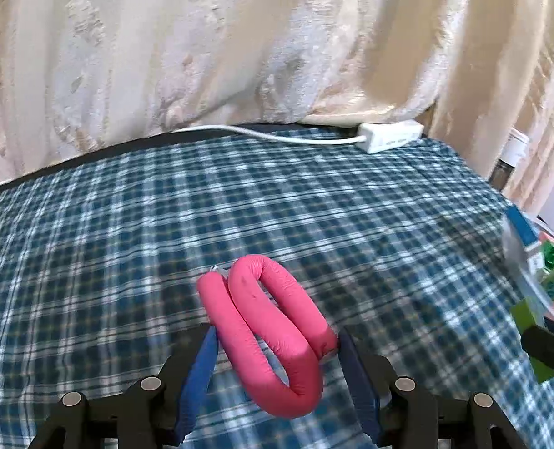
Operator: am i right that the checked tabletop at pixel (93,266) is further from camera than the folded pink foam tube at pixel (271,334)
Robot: Yes
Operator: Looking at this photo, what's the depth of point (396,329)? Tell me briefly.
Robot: The camera is separated from point (396,329) by 19.0 centimetres.
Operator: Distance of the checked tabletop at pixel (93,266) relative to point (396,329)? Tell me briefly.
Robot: The real-world distance between point (396,329) and the checked tabletop at pixel (93,266) is approximately 25.9 centimetres.
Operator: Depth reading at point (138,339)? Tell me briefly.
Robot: The distance from the camera to point (138,339) is 16.3 centimetres.
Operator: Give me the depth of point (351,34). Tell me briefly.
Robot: Point (351,34) appears at a camera distance of 36.3 centimetres.
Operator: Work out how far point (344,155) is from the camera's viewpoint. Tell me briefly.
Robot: Point (344,155) lies at roughly 40.9 centimetres from the camera.
